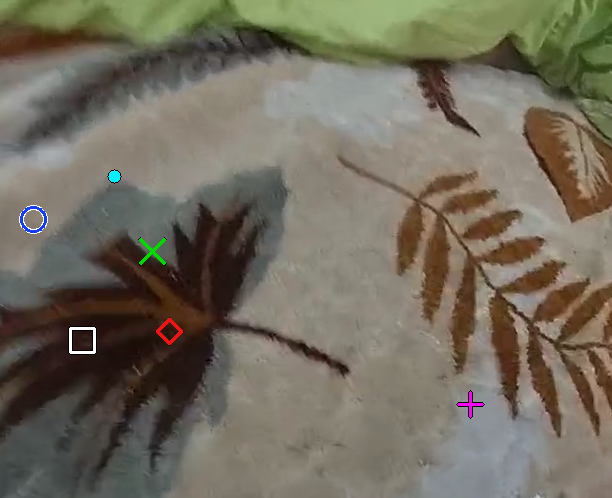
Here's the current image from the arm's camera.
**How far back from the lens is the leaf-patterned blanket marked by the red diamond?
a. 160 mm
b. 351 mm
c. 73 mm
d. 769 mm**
a

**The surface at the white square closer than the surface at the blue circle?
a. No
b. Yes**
b

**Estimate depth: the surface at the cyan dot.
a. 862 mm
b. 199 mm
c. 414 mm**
b

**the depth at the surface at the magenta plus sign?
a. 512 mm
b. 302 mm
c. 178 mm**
c

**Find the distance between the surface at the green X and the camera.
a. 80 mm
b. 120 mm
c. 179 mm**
c

